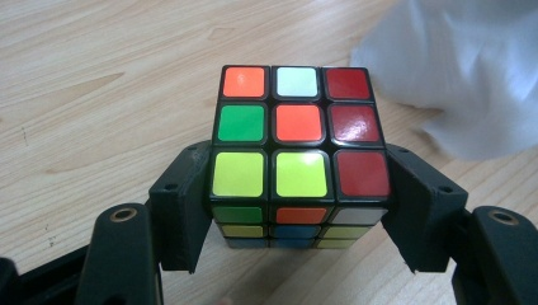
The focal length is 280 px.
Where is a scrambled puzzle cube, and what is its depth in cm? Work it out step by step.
Location: (300, 183)
Opposite edges: (212, 156), (385, 156)
Apparent span = 385 - 212 = 173 px
Real span: about 4.9 cm
Depth = focal length * real span / apparent span = 280 * 4.9 / 173 = 7.9 cm
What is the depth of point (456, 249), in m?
0.06
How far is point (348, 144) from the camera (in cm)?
7.9
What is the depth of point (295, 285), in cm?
11.7
